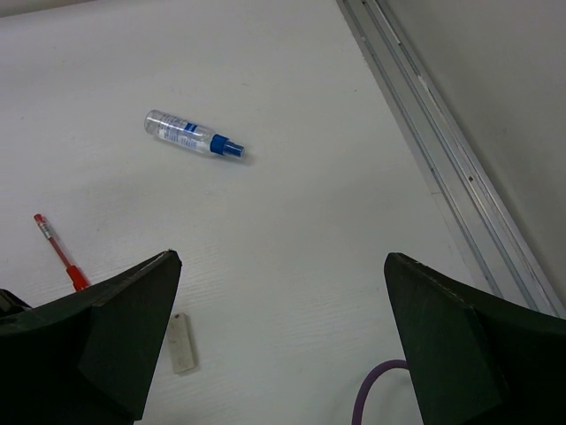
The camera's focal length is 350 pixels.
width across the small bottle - 3.1 cm.
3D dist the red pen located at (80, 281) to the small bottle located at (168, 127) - 19.8 cm.
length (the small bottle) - 13.1 cm.
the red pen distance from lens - 36.6 cm.
